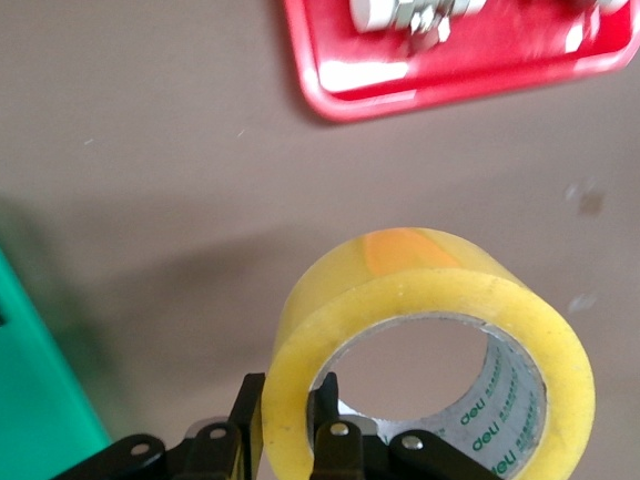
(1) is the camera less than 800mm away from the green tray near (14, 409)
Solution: Yes
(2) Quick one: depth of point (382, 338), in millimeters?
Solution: 420
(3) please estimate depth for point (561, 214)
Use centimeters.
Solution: 44.9
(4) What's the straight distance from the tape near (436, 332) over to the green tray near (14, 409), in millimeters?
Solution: 373
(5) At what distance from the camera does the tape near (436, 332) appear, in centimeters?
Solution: 43.6
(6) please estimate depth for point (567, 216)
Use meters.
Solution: 0.452
